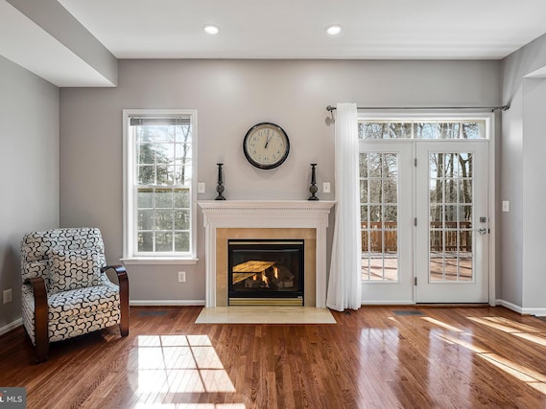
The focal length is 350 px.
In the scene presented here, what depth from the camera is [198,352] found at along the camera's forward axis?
279cm

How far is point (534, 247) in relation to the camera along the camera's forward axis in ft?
12.3

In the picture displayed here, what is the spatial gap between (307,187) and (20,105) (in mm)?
3071

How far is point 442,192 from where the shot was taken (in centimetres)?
412

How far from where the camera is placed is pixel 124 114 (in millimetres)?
3985

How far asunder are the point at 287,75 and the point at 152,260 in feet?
8.69

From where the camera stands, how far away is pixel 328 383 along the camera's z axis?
7.65ft

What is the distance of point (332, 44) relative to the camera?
3.63m

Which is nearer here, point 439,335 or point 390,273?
point 439,335

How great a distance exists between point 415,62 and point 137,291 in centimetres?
420

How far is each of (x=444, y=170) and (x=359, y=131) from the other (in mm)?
1099

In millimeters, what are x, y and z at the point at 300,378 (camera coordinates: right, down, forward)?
(191, 1205, 2392)

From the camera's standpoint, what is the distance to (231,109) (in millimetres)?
4004

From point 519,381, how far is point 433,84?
3104mm

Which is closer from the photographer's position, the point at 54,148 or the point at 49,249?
the point at 49,249

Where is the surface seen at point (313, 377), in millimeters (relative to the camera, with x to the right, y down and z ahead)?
(278, 1205, 2406)

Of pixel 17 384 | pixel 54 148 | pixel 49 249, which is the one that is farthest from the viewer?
pixel 54 148

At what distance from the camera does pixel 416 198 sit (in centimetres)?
409

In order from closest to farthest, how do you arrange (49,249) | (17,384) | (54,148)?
(17,384) → (49,249) → (54,148)

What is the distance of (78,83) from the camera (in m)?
3.87

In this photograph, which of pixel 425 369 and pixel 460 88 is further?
pixel 460 88

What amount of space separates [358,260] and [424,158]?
1.43 m

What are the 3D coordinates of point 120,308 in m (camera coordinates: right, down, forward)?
(-1.38, 0.94, 3.09)
